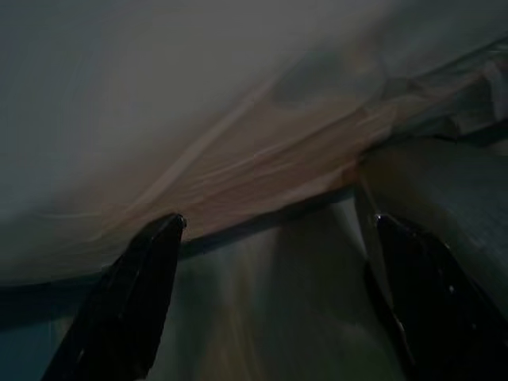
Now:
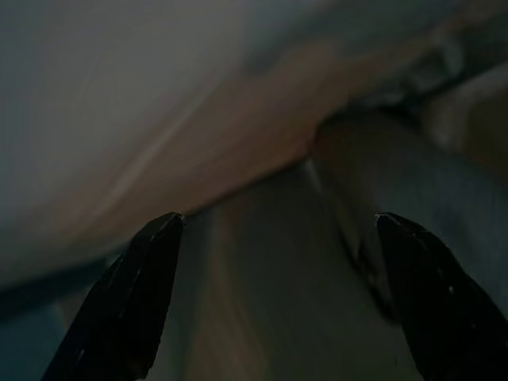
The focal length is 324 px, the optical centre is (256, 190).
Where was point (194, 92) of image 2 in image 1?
[248, 87]
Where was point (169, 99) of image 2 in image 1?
[223, 92]
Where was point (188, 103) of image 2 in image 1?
[239, 99]
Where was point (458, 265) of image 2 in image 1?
on the gripper
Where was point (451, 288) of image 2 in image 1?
on the gripper
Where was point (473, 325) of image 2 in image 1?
on the gripper
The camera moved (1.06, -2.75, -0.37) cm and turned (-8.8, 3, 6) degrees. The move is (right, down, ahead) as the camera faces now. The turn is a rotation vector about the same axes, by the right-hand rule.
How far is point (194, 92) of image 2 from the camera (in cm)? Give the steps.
In image 1: (248, 87)
Lens distortion: small
Without the rotation = (248, 87) rotated by (8.8, -3, -6) degrees = (216, 31)
Parallax in y = 31 - 92 = -61 px
Pixels from centre = 31 - 190 = -159 px
Depth = (focal length · move down - pixels from centre · move ahead) / parallax = (324 · (-2.75) - (-159) · (-0.37)) / (-61) = (-891 - 58.83) / (-61) = -949.83 / (-61) = 15.6 cm
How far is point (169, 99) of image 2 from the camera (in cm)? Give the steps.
In image 1: (223, 92)
Lens distortion: small
Without the rotation = (223, 92) rotated by (8.8, -3, -6) degrees = (190, 39)
Parallax in y = 39 - 99 = -60 px
Pixels from centre = 39 - 190 = -151 px
Depth = (focal length · move down - pixels from centre · move ahead) / parallax = (324 · (-2.75) - (-151) · (-0.37)) / (-60) = (-891 - 55.87) / (-60) = -946.87 / (-60) = 15.8 cm
